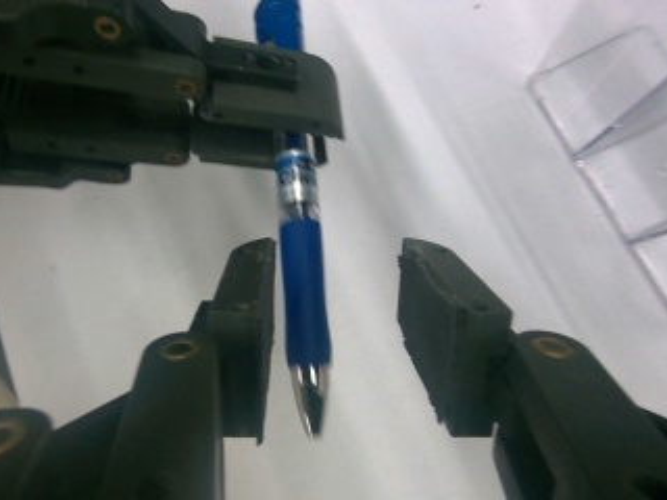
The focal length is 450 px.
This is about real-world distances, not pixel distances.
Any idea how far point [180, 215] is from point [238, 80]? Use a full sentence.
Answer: Measured point to point, point [180, 215] and point [238, 80] are 12cm apart.
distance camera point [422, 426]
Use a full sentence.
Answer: In this image, the depth of point [422, 426] is roughly 19cm.
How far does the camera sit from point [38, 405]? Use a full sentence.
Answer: From the viewpoint of this photo, point [38, 405] is 21cm away.
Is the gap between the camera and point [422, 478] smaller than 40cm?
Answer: Yep
